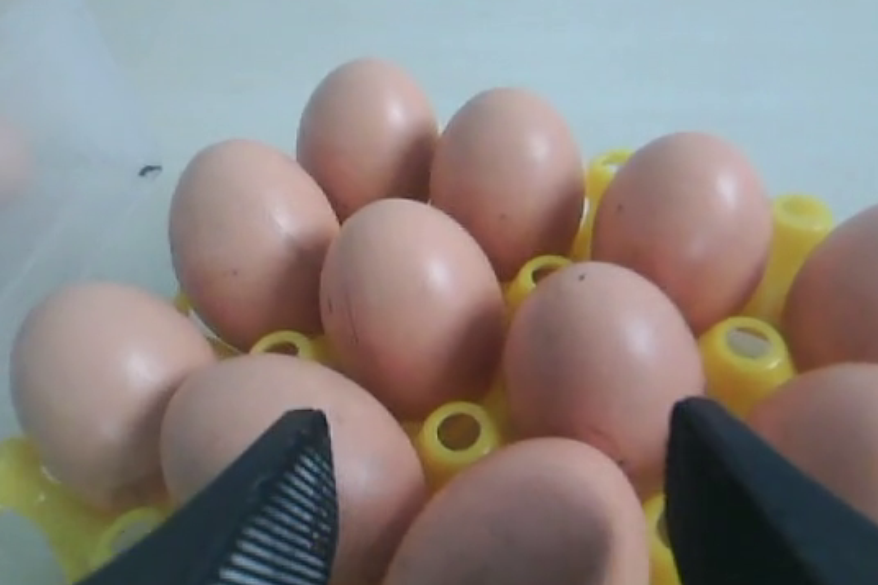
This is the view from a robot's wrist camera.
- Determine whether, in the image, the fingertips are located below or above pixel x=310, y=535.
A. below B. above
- B
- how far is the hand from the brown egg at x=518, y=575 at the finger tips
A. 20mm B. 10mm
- A
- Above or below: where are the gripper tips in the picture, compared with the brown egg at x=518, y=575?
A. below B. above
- B
